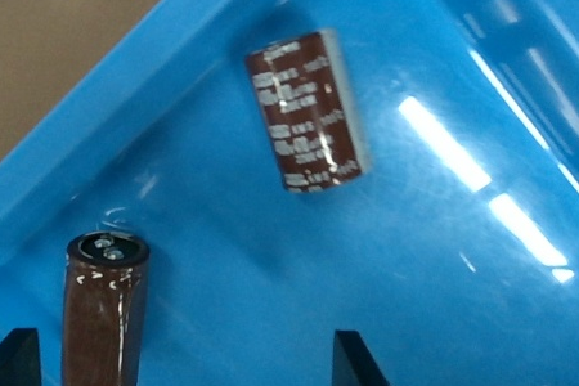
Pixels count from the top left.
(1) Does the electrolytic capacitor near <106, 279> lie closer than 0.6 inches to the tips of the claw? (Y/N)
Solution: N.
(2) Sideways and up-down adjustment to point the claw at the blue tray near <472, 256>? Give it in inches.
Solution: right 4.1 and up 1.1
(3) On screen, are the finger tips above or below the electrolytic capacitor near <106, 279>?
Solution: Below.
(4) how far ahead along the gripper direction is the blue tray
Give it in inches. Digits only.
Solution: 0.8
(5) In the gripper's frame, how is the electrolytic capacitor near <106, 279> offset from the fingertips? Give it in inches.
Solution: left 1.1, up 0.9 and forward 0.3
